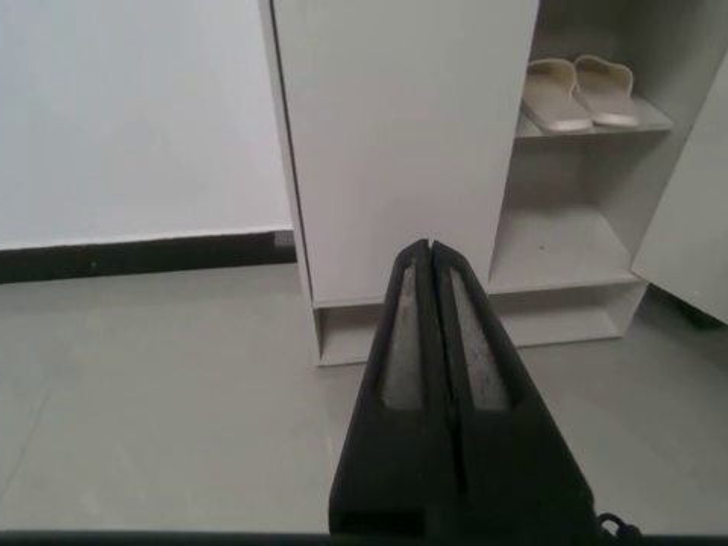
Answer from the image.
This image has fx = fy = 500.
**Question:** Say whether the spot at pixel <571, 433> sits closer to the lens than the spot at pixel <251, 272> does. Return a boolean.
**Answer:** True

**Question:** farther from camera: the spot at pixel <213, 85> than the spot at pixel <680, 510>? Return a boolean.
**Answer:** True

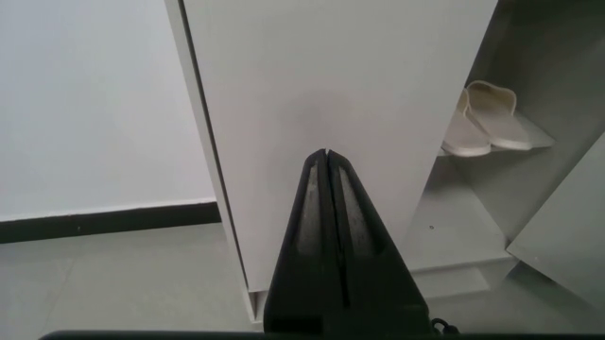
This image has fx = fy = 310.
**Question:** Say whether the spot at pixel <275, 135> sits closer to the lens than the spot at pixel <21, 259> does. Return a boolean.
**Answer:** True

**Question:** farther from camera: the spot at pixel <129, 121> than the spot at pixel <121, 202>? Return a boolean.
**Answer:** False

